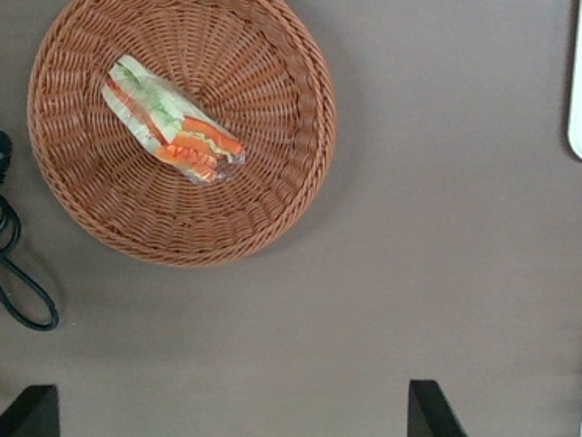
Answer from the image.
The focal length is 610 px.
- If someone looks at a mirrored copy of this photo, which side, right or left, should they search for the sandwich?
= right
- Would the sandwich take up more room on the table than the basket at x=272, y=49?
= no
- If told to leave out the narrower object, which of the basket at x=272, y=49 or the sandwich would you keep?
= the basket
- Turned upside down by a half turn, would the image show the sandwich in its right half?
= yes
